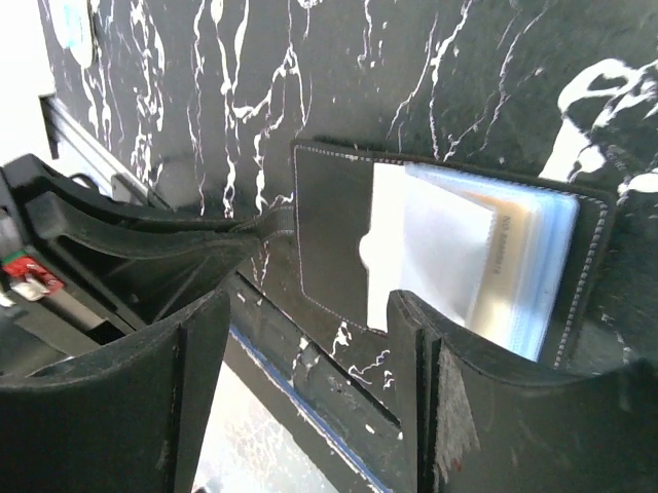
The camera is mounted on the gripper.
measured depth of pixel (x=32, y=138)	56.2cm
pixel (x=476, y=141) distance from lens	16.5cm
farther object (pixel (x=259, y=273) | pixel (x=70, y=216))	Pixel (x=259, y=273)
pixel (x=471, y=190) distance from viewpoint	16.0cm
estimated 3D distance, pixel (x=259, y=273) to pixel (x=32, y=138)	47.5cm
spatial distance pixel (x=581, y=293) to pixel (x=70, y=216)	19.3cm
